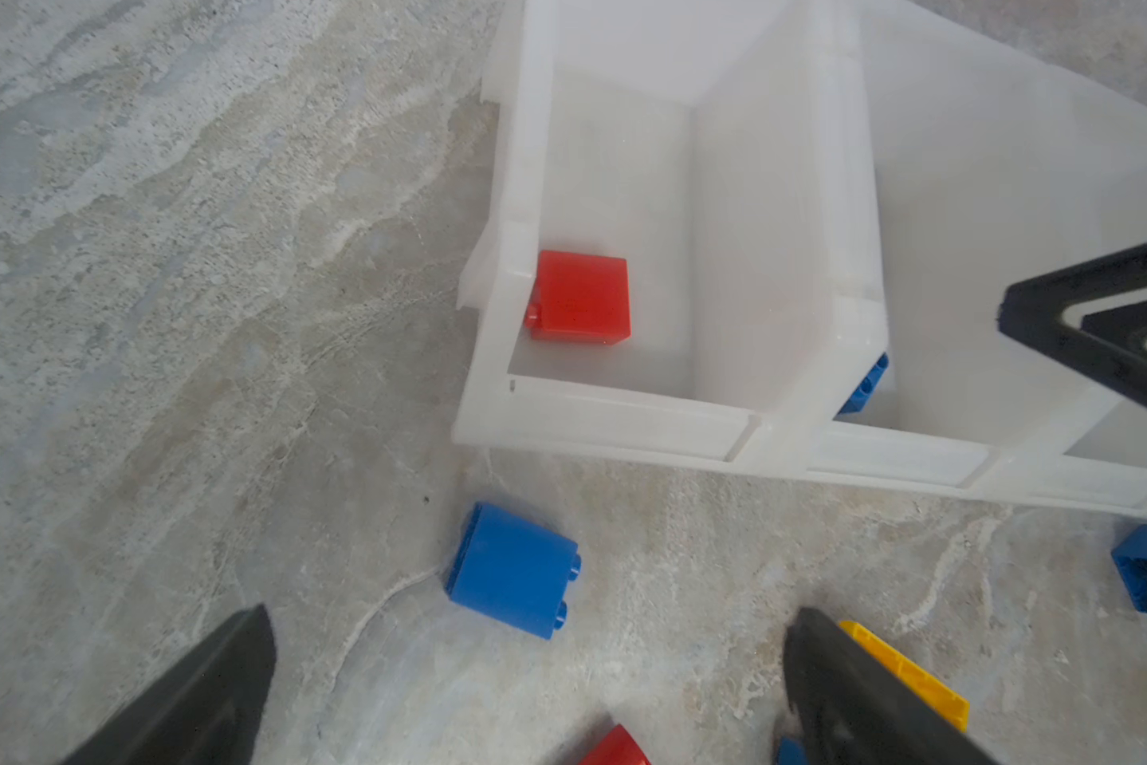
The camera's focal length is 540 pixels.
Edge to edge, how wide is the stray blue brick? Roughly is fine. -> 4 centimetres
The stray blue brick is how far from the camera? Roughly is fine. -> 18 centimetres
